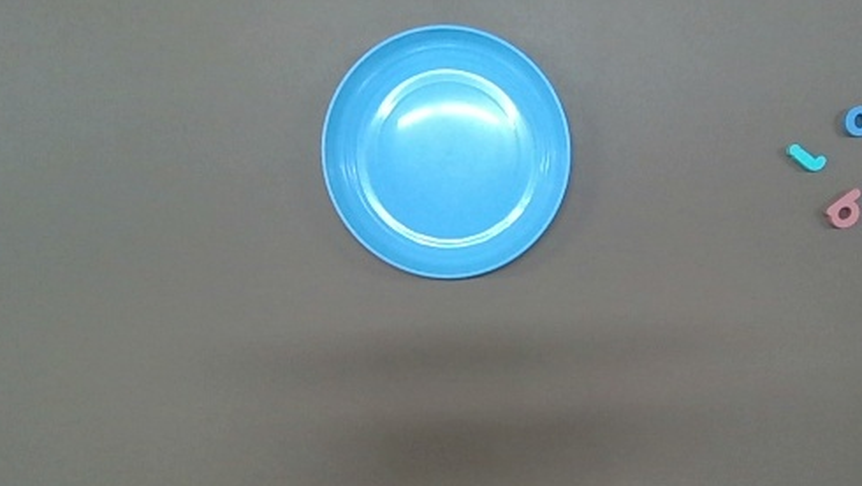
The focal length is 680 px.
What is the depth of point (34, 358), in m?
0.590
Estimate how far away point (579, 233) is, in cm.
57.9
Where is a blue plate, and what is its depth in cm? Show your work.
Location: (445, 134)
Opposite edges: (445, 27), (445, 277)
Span in the image = 277 − 27 = 250 px
True span ≈ 19.8 cm
Distance from the camera = focal length × true span ÷ span in the image = 680 × 19.8 ÷ 250 = 53.9 cm
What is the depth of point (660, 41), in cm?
55.3
